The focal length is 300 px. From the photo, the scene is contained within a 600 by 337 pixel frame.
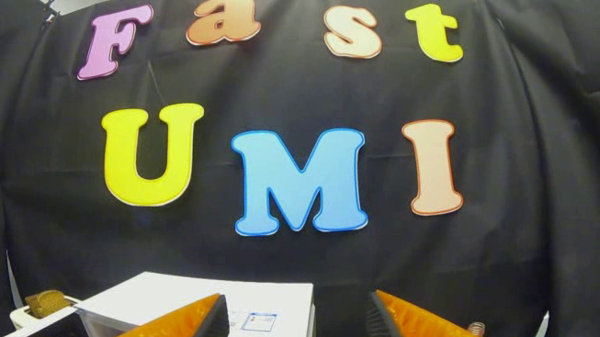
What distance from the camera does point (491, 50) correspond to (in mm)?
767

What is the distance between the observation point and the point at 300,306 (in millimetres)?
461

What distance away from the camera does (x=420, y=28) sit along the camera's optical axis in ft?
2.675

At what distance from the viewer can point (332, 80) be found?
2.573ft

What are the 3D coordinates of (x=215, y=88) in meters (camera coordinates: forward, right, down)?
(0.759, -0.232, -0.251)

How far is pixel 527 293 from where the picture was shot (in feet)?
1.974

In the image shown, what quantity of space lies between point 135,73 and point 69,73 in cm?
28.8

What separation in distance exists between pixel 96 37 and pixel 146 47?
0.236 meters

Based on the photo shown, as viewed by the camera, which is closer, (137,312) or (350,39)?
(137,312)

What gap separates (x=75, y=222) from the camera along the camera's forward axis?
2.190ft

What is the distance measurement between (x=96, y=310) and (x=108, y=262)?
391 mm

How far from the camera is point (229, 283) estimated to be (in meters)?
0.567

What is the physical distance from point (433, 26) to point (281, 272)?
99.6 cm

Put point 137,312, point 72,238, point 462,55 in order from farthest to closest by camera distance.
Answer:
point 462,55, point 72,238, point 137,312

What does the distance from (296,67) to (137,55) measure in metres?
0.504

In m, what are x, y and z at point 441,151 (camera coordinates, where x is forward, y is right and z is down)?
(0.768, 0.403, -0.055)

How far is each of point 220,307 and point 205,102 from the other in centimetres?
72.3

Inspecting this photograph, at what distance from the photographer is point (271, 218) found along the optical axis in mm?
731

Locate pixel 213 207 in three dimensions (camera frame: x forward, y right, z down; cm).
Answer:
(72.9, -22.3, 11.5)

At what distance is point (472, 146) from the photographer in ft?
2.513

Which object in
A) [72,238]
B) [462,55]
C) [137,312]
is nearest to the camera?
[137,312]

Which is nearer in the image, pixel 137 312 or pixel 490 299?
pixel 137 312
